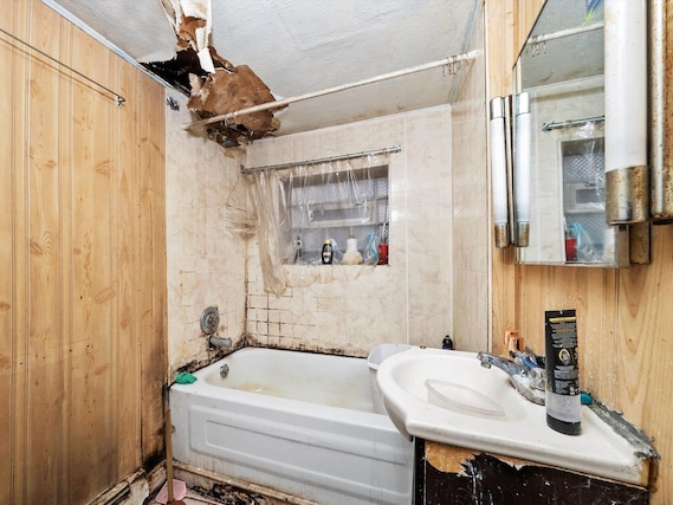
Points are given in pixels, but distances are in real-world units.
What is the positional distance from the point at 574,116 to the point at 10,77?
179 centimetres

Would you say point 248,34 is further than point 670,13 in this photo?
Yes

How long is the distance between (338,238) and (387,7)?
57.3 inches

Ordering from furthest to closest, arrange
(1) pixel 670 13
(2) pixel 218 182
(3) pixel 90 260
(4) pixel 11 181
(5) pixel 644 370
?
(2) pixel 218 182, (3) pixel 90 260, (4) pixel 11 181, (5) pixel 644 370, (1) pixel 670 13

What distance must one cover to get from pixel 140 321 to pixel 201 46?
131cm

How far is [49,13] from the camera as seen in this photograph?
39.2 inches

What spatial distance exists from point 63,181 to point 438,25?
1.75 metres

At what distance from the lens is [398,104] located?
1858 mm

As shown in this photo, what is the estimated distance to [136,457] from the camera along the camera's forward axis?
131 centimetres

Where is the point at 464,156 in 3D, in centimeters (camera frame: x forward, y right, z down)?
(152, 69, -53)

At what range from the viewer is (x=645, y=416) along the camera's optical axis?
0.52 meters

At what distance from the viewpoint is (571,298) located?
732 mm

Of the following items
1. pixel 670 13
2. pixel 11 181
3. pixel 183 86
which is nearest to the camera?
pixel 670 13

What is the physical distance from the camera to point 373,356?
176 centimetres

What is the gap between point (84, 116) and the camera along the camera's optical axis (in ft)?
3.66

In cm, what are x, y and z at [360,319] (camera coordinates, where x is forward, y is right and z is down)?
(203, 17, 51)

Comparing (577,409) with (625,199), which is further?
(577,409)

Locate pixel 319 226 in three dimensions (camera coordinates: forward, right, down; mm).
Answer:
(2261, -153, -220)

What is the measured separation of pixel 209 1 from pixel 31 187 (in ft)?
3.10

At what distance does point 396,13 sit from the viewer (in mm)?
1150

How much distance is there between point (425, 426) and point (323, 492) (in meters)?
1.02

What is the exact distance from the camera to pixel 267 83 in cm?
160

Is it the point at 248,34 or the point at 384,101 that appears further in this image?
the point at 384,101
